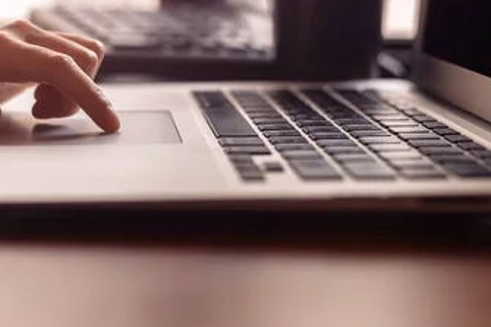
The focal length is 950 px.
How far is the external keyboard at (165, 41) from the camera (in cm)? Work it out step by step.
Opposite edges: (30, 19), (272, 21)
True size ≈ 25.7 cm
Apparent size = √((272 − 30)² + (21 − 19)²) = 242 px
Distance = focal length × true size ÷ apparent size = 950 × 25.7 ÷ 242 = 100.9 cm
